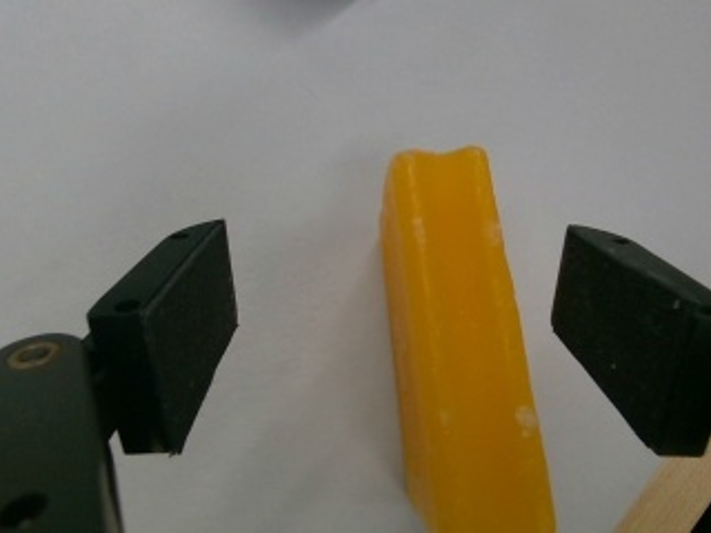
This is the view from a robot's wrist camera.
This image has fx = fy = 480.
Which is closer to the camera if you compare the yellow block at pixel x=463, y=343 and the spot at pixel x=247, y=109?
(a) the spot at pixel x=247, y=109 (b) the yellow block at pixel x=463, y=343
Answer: (b)
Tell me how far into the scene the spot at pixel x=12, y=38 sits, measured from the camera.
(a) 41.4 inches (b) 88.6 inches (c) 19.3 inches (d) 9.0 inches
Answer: (d)
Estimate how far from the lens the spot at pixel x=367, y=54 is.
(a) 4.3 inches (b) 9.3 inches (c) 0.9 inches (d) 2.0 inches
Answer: (b)
